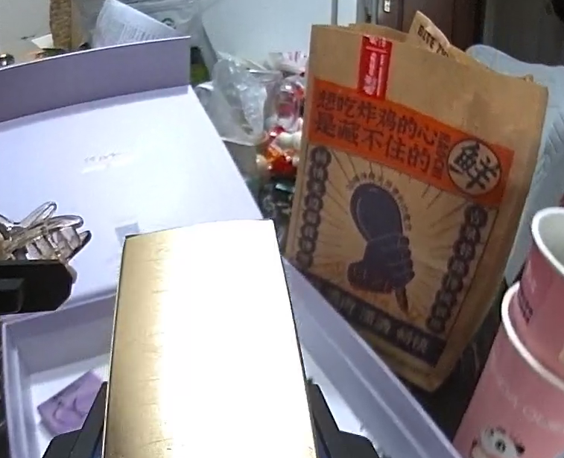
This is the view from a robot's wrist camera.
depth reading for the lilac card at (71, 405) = 267mm.
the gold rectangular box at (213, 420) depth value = 87mm.
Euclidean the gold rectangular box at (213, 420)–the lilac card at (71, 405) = 233mm.
